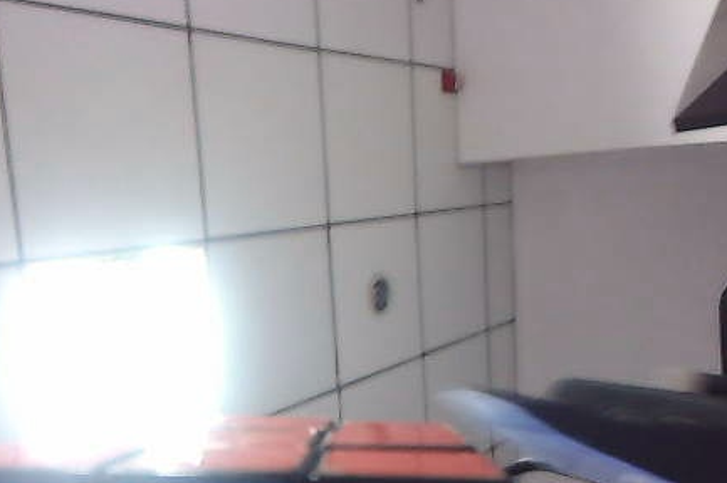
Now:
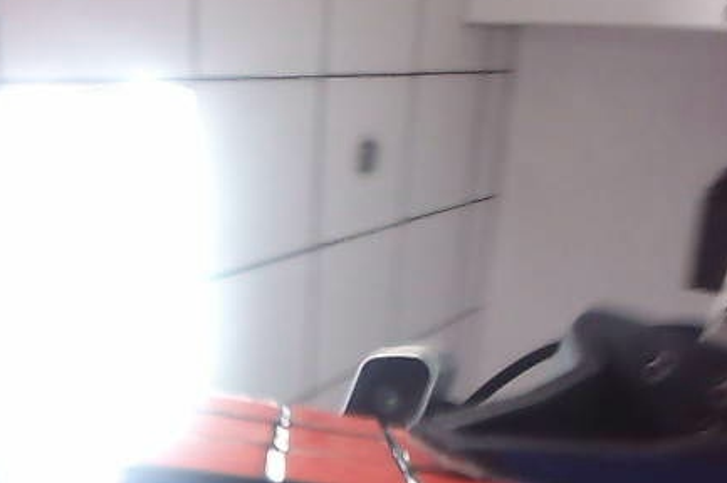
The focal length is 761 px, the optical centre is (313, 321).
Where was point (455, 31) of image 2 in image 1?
[451, 173]
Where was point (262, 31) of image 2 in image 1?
[266, 191]
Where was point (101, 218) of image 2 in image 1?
[123, 379]
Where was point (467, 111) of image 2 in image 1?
[472, 244]
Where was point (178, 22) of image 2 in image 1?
[187, 192]
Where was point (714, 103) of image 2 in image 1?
[712, 212]
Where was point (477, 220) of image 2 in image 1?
[498, 346]
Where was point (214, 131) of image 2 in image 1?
[227, 286]
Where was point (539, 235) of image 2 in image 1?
[562, 355]
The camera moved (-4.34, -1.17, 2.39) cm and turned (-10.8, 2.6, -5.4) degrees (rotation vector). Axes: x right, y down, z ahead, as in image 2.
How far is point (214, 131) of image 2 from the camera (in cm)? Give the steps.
Same point in image 1: (227, 286)
Lens distortion: small
Corrected for the turn = (227, 286) rotated by (10.8, -2.6, 5.4) degrees = (200, 129)
Parallax in x = 200 - 214 = -14 px
Pixels from centre = 200 - 313 = -113 px
Depth = (focal length * move right - pixels from centre * move ahead) / parallax = (761 * (-4.34) - (-113) * 2.39) / (-14) = (-3302.74 - (-270.07)) / (-14) = -3032.67 / (-14) = 216.6 cm
